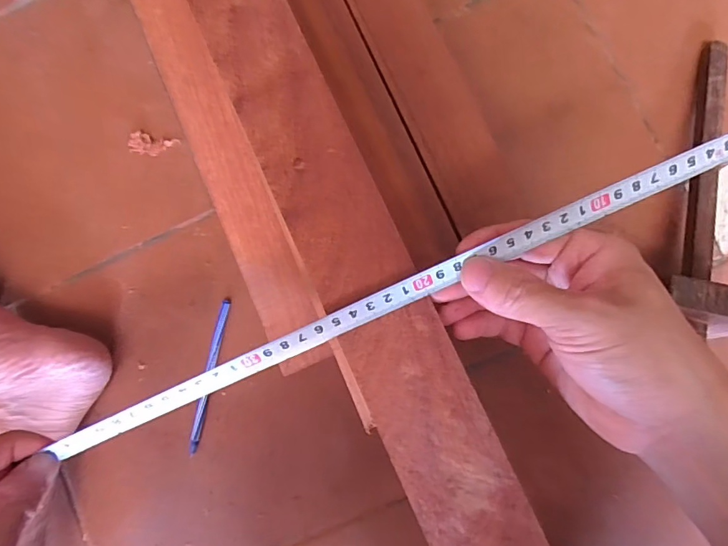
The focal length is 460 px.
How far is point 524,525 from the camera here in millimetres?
229

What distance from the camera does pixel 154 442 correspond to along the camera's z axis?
1.347 ft

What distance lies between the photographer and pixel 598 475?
14.51 inches

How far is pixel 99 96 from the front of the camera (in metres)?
0.452

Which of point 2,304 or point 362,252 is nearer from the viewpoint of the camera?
point 362,252

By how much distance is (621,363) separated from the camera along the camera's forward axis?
0.194 m

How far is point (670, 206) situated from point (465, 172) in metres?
0.191

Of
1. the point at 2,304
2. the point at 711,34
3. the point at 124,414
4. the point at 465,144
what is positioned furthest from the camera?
the point at 2,304

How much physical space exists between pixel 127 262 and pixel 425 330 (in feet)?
1.099

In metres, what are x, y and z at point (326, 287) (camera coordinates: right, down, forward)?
(-0.020, 0.008, 0.250)

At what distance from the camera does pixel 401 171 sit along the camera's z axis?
0.362 meters

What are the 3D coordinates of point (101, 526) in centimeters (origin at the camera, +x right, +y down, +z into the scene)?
(-23.5, 22.7, 40.6)

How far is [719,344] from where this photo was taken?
376 millimetres

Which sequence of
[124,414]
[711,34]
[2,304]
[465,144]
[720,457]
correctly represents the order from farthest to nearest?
1. [2,304]
2. [711,34]
3. [465,144]
4. [124,414]
5. [720,457]

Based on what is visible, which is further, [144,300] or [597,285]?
[144,300]

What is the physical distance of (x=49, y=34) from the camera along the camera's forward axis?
47.4 centimetres

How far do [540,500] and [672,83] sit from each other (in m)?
0.374

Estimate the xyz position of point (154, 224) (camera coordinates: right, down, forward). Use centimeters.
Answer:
(-20.5, -4.7, 44.5)

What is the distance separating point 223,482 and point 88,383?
146mm

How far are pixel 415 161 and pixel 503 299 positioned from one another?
17.2cm

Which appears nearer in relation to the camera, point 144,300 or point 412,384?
point 412,384

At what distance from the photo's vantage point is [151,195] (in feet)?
1.459

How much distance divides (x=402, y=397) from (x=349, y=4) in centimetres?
32.2
